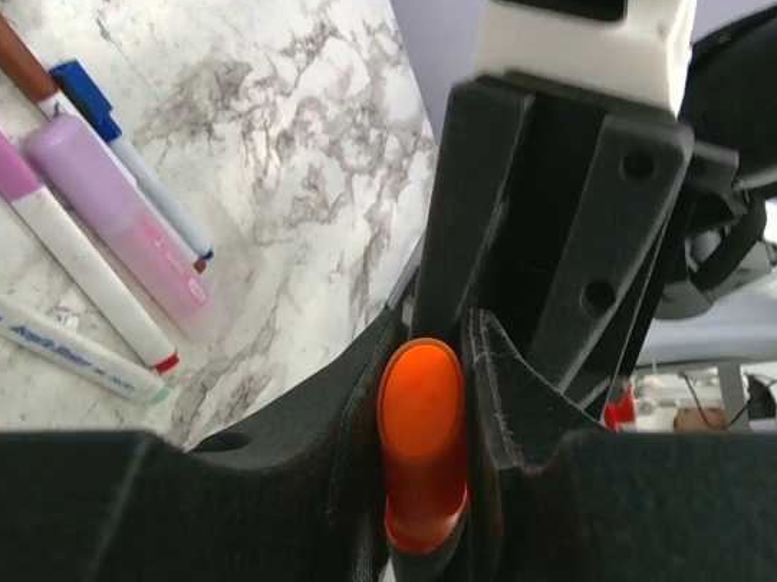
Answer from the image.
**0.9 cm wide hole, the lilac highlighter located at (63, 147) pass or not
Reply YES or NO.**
NO

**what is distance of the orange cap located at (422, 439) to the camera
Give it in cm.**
10.3 cm

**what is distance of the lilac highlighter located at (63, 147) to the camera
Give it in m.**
0.228 m

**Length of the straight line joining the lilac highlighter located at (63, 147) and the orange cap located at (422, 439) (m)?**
0.200 m

